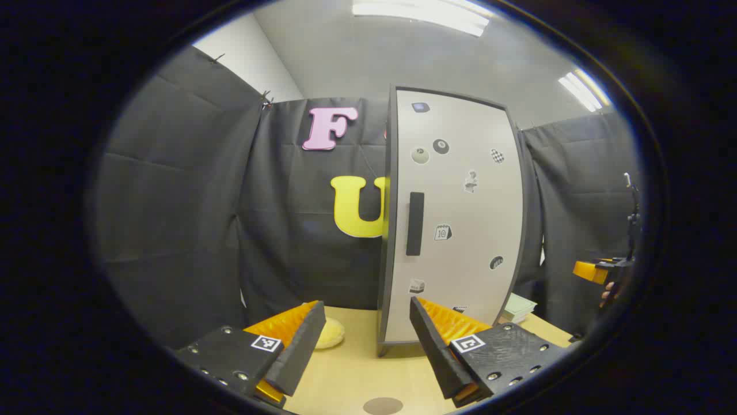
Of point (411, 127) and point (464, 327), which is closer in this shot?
point (464, 327)

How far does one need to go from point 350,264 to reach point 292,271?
0.983ft

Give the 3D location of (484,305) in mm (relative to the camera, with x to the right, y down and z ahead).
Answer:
(341, 316, 388)

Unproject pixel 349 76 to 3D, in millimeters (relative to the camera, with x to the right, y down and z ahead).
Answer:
(-246, -2001, 1806)

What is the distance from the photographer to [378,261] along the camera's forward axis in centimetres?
81.7

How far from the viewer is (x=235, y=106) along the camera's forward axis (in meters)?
0.63

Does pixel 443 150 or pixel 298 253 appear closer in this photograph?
pixel 443 150

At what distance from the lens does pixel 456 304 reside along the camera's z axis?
1.296 feet

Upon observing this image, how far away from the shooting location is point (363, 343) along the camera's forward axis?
21.05 inches

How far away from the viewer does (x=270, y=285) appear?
794 millimetres

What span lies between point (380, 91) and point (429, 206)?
96.91 inches

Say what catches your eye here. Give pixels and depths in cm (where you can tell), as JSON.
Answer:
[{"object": "long black handle", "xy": [414, 223], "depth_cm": 37.7}, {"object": "flat round brown coaster", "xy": [383, 406]}]

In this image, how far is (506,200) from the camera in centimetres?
39.0

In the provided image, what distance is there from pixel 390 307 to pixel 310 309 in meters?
0.35

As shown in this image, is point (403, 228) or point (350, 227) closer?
point (403, 228)

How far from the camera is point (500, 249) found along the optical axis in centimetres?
39.0

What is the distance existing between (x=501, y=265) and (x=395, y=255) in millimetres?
312

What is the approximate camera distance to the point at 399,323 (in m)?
0.40
